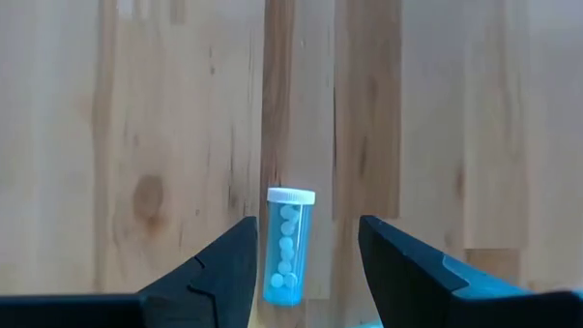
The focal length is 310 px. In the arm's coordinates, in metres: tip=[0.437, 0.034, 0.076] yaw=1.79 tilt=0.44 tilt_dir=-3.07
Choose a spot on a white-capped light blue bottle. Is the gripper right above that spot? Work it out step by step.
White-capped light blue bottle: at (291, 201)
Where the gripper would land: (293, 215)
Gap right in the picture ≈ -0.002 m
Gap up in the picture ≈ 0.008 m
Picture right, in the arm's axes = (cos(yaw), sin(yaw)) = (cos(1.79), sin(1.79)) = (-0.217, 0.976)
Picture up, in the arm's axes = (-sin(yaw), cos(yaw)) = (-0.976, -0.217)
Move = gap right * picture right + gap up * picture up = -0.002 * (-0.217, 0.976) + 0.008 * (-0.976, -0.217) = (-0.007, -0.004) m
Target = tip + move = (0.437, 0.034) + (-0.007, -0.004) = (0.430, 0.030) m
Length of the move = sqrt((-0.007)^2 + (-0.004)^2) = 0.008 m
Lined up (within 0.02 m)? 0.008 < 0.02, so yes
